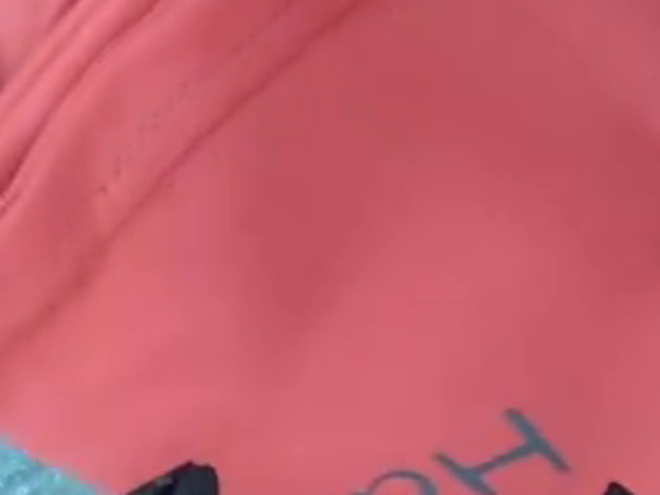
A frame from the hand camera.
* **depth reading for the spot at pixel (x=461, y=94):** 5 in
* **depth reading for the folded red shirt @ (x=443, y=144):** 5 in
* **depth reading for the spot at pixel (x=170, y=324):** 5 in
